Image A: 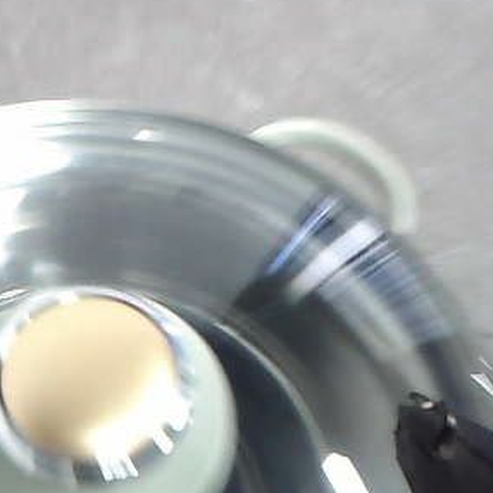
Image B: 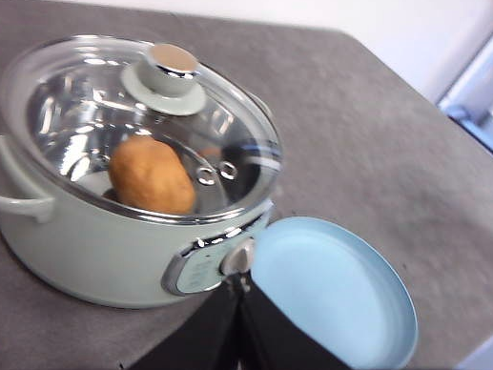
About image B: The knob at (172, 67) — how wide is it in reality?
about 5.8 centimeters
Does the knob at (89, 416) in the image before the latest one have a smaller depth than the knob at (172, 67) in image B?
yes
